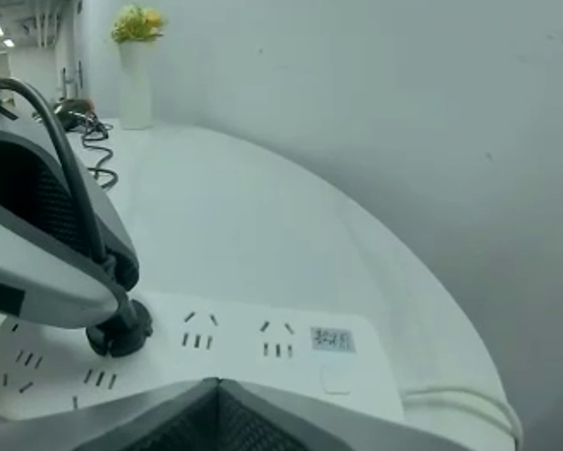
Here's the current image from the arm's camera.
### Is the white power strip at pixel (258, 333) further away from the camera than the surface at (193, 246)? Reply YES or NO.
NO.

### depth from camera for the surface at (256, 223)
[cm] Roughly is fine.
I'd estimate 30 cm.

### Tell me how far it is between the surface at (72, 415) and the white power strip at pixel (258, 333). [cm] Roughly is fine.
About 10 cm, straight-line.

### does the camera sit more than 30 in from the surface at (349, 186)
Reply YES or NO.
NO.

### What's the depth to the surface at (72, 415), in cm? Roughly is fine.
It's 5 cm away.

